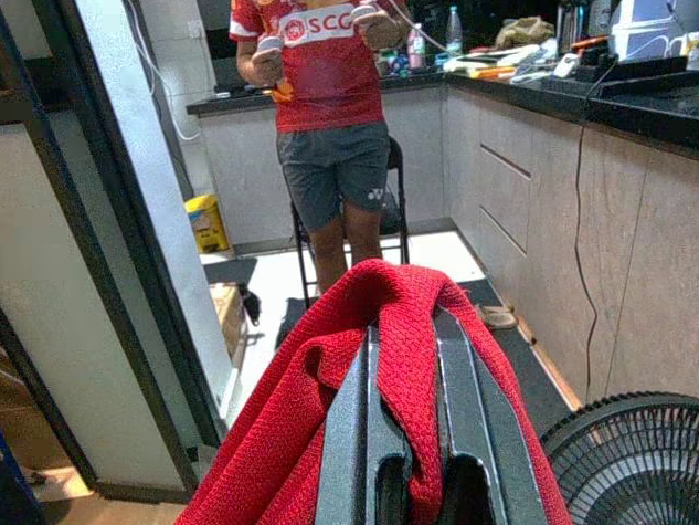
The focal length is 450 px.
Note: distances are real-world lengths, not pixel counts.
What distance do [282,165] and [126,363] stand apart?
687 mm

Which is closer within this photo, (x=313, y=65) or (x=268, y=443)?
(x=268, y=443)

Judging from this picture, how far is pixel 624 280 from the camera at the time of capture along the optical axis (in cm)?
86.7

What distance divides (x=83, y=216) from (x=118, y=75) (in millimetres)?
321

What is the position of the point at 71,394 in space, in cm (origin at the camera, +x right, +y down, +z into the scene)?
(-59.7, 28.2, 97.0)

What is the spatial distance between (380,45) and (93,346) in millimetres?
965

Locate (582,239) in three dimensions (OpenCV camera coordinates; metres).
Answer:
(0.525, -0.053, 1.005)

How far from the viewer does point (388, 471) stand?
0.223 ft

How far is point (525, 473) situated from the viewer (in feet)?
0.22

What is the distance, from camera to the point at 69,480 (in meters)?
1.19

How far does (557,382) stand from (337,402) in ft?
4.38

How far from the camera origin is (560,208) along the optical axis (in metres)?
1.09

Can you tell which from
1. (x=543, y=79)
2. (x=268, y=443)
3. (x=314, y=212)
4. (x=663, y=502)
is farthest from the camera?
(x=314, y=212)

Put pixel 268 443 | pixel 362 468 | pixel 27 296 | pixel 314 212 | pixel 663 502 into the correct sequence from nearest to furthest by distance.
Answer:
1. pixel 362 468
2. pixel 268 443
3. pixel 663 502
4. pixel 27 296
5. pixel 314 212

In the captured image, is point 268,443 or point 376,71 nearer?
point 268,443

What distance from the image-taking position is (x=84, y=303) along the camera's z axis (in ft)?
2.82

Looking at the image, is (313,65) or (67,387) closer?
(67,387)

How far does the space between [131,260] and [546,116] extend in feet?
3.35

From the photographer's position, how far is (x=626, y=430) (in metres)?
0.46

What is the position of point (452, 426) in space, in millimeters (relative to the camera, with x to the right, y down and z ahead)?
(16, 26, 71)

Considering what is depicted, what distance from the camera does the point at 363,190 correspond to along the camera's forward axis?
1.29m

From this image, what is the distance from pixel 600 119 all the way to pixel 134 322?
103.6 cm

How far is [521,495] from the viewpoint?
64 millimetres
